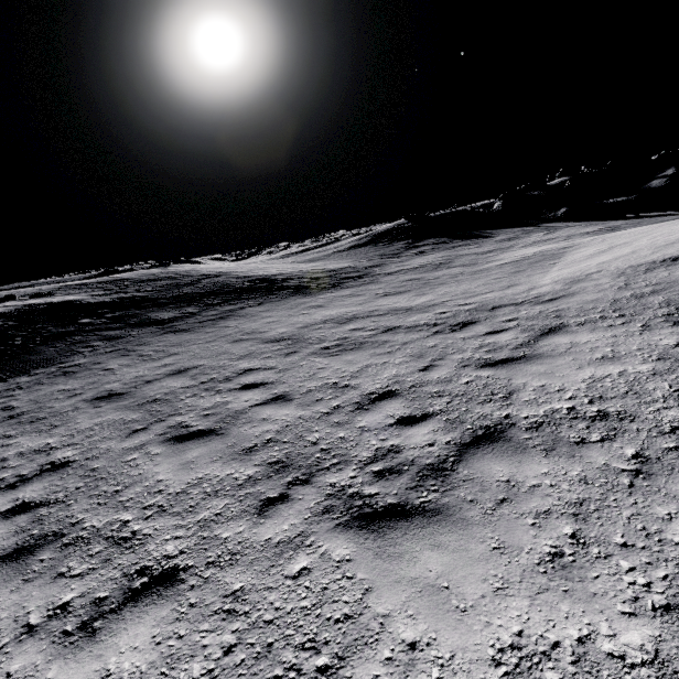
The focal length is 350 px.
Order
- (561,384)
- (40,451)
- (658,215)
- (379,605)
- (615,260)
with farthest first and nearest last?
(658,215) → (615,260) → (40,451) → (561,384) → (379,605)

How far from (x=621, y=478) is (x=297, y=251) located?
170ft

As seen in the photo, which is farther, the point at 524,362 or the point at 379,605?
the point at 524,362

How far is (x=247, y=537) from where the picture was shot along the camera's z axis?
374cm

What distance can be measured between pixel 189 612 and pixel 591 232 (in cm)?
2450

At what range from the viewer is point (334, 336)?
1055 centimetres

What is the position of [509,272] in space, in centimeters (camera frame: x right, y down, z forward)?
(681, -267, 1405)

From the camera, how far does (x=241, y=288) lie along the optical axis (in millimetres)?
20444

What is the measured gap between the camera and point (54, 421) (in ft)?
26.5

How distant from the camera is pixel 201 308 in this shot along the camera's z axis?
1780cm

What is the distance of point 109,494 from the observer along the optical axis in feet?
16.5

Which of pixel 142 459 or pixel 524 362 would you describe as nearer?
pixel 142 459

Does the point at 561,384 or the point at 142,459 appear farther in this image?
the point at 142,459

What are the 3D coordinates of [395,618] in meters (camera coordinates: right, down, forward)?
(0.42, 2.08, 2.60)

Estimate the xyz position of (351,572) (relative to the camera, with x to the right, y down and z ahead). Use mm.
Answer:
(102, 2038, 3064)

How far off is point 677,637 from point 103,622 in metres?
4.32

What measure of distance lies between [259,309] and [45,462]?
10.5m

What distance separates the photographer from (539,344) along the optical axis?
686cm

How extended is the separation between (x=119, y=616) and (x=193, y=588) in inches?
24.9

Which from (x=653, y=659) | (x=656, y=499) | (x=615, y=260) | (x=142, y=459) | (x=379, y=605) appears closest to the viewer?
(x=653, y=659)

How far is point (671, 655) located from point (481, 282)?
41.5 feet

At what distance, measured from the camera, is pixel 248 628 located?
2.78 metres

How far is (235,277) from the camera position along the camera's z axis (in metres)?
23.8
